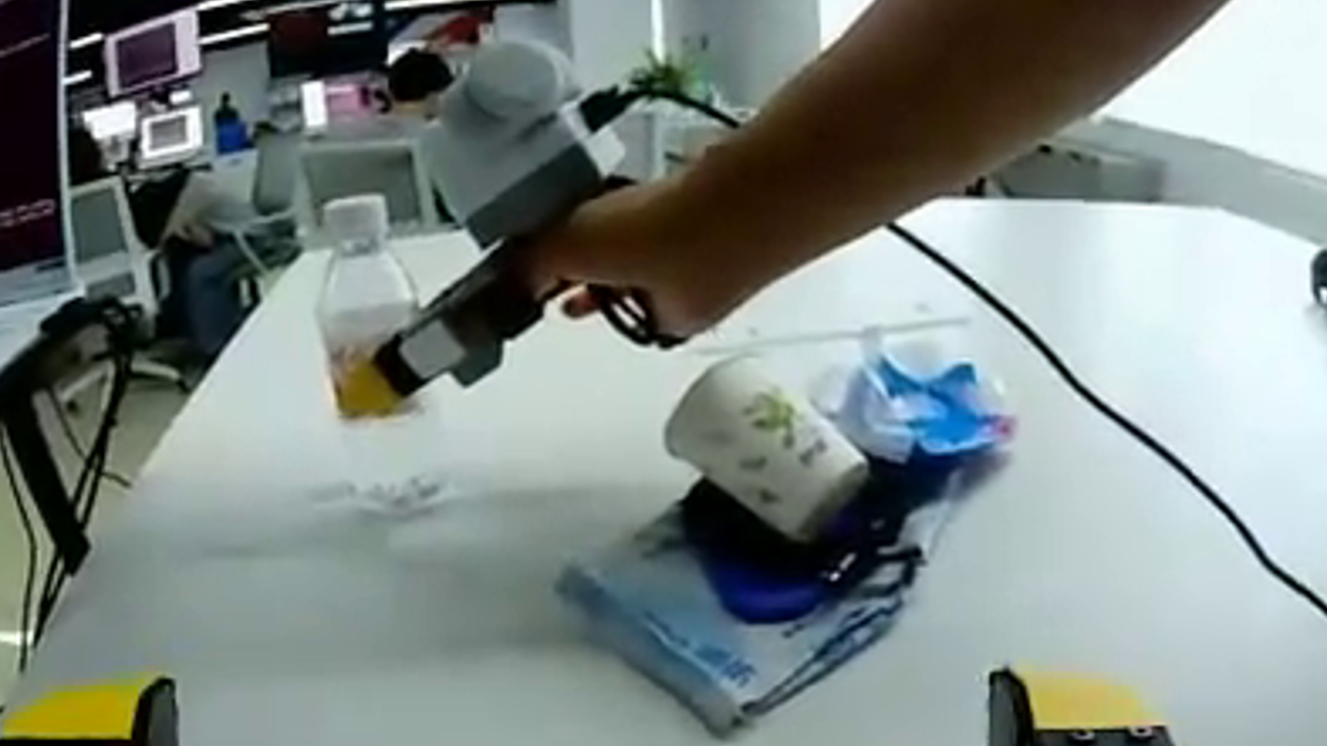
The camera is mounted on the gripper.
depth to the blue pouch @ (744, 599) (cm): 30
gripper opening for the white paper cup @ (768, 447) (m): 0.06
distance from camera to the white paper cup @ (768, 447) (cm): 32
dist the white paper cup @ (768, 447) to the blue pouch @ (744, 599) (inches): 3
